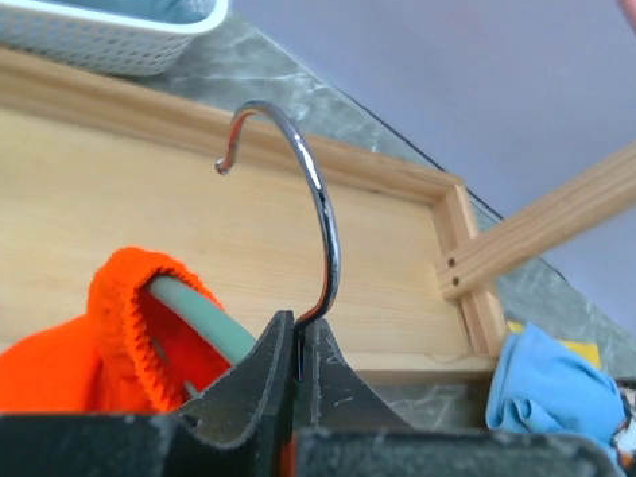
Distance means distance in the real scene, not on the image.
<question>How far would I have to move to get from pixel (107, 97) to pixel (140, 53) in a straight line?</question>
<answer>2 inches.</answer>
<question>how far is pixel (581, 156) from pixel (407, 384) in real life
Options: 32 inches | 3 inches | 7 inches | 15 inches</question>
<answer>15 inches</answer>
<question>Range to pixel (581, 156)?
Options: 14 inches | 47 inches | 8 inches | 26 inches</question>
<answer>26 inches</answer>
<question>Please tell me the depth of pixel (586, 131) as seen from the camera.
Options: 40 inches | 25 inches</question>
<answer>25 inches</answer>
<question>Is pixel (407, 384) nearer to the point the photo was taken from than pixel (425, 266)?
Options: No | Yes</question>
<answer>Yes</answer>
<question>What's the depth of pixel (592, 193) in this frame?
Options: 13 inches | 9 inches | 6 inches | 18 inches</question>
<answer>18 inches</answer>
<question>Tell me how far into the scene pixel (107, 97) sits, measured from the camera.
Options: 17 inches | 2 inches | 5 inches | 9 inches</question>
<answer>17 inches</answer>
